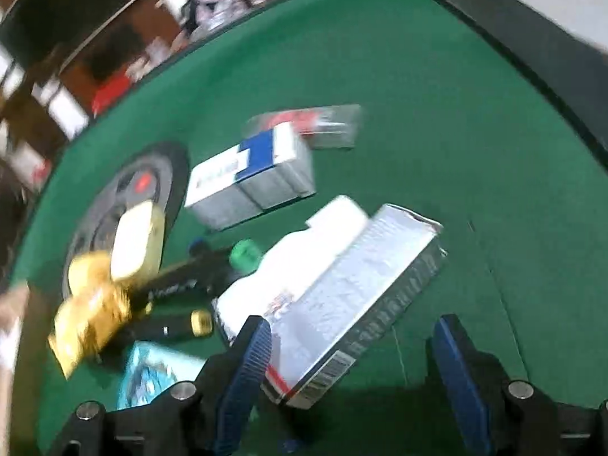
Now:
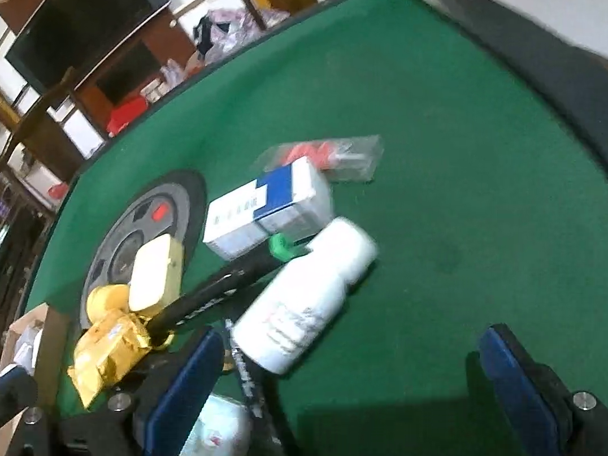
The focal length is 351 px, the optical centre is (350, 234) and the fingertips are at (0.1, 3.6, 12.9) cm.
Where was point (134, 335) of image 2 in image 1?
[115, 302]
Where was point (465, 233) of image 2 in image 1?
[449, 203]
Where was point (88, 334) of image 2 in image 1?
[70, 304]
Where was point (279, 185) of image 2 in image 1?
[261, 149]
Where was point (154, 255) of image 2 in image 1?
[136, 222]
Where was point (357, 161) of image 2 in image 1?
[338, 128]
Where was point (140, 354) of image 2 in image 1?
[121, 320]
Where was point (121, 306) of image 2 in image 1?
[102, 274]
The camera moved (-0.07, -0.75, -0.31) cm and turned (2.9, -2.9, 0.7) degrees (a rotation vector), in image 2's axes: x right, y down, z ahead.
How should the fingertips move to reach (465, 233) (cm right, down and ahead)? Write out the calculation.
Match in image 1: (449, 203)
Lens distortion: small
Without the rotation = (449, 203) rotated by (-2.9, 2.9, -0.7) degrees = (468, 219)
Shift in y = 219 - 233 = -14 px
Pixels from centre = 219 - 234 = -15 px
Depth = (focal length * move down - pixels from centre * move ahead) / shift = (351 * (-0.75) - (-15) * (-0.31)) / (-14) = (-263.25 - 4.65) / (-14) = -267.9 / (-14) = 19.1 cm
Right of the camera: about 6.5 cm
Down from the camera: about -0.1 cm
Offset = (right, down, depth) - fingertips = (6.5, -0.1, 19.1) - (0.1, 3.6, 12.9) = (6.4, -3.7, 6.2) cm
Between the fingers? no
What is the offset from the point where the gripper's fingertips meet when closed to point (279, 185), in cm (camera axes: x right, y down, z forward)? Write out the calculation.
Match in image 1: (261, 149)
Lens distortion: too large to triangulate
Estimated depth: about 21.2 cm
Right of the camera = (x - centre x) * depth / focal length = (279 - 350) * 21.2 / 351 = -4.3 cm
Down from the camera = (y - centre y) * depth / focal length = (185 - 234) * 21.2 / 351 = -3.0 cm
Offset = (right, down, depth) - fingertips = (-4.3, -3.0, 21.2) - (0.1, 3.6, 12.9) = (-4.4, -6.6, 8.3) cm
Between the fingers? no
